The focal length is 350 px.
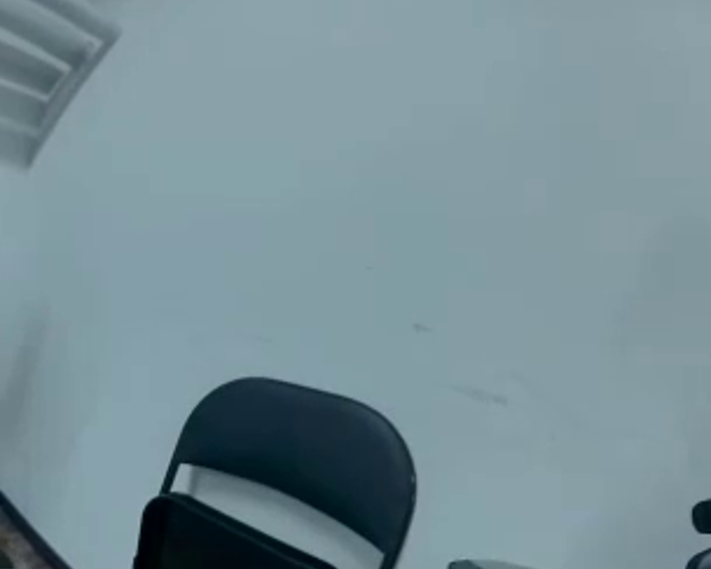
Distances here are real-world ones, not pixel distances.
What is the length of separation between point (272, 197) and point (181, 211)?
0.791ft

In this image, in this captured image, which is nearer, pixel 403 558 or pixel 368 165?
pixel 403 558

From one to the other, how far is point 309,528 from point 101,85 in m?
1.490

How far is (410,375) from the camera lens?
1.851 feet

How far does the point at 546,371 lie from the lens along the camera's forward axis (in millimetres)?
519

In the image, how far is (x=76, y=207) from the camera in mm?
934

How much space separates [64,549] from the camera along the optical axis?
26.57 inches

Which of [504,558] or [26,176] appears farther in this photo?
[26,176]

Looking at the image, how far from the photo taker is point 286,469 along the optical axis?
1.664ft

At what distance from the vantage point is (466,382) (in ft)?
1.776

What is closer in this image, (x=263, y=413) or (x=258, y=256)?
(x=263, y=413)

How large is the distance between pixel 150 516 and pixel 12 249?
133.3 centimetres

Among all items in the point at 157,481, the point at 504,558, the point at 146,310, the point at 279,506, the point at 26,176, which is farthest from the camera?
the point at 26,176

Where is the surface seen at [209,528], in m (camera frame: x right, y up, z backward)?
(-0.210, -0.373, -0.425)

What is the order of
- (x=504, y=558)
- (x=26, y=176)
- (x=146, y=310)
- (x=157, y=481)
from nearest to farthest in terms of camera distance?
(x=504, y=558)
(x=157, y=481)
(x=146, y=310)
(x=26, y=176)

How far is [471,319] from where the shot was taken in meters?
0.563

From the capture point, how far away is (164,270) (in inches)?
29.73

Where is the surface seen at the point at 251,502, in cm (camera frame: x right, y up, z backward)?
(-18.2, -41.4, -57.1)

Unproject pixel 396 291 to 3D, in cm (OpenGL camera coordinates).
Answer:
(6.6, -1.1, -60.2)

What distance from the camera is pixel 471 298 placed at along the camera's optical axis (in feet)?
1.875

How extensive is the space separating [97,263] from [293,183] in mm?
615

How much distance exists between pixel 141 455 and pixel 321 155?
2.552 ft

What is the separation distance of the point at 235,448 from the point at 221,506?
0.187 meters
